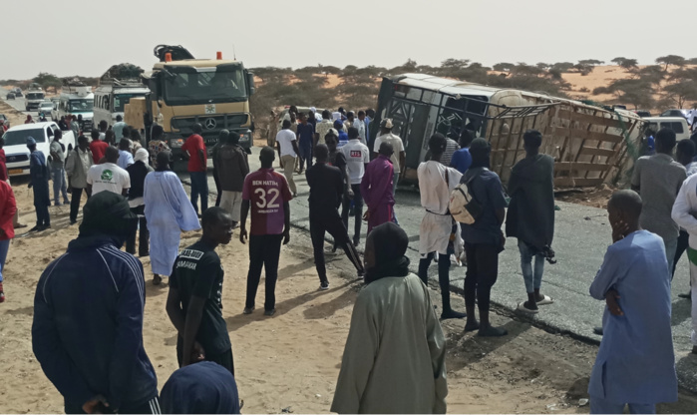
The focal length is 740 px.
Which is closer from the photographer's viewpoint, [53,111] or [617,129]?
[617,129]

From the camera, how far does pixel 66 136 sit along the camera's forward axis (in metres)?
22.5

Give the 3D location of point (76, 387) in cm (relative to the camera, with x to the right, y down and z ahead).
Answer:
(-127, 84, 347)

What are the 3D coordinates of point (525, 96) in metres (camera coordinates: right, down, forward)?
(3.73, -2.33, 15.56)

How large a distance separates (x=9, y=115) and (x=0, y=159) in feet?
167

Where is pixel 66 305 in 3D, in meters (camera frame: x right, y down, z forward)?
(-1.31, 0.45, 3.43)

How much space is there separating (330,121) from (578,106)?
221 inches

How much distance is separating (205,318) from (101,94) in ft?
82.4

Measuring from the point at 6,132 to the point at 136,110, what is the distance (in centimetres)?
475

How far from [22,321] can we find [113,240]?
5498 mm

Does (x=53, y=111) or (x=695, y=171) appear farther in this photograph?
(x=53, y=111)

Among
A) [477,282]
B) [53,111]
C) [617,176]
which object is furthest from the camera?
[53,111]

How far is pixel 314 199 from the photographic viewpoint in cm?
876

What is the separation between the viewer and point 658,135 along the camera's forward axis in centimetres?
699

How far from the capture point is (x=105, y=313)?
3.48 meters

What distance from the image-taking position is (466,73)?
69.2 meters

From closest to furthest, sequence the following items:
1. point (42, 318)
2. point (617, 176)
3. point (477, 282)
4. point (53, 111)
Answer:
point (42, 318), point (477, 282), point (617, 176), point (53, 111)

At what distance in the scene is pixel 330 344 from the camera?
7.42 m

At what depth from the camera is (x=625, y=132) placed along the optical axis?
15.9 m

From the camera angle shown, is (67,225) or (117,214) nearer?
(117,214)

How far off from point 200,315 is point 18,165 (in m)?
18.3

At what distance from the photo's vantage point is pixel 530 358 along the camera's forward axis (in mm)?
6691

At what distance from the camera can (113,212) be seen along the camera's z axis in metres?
3.56
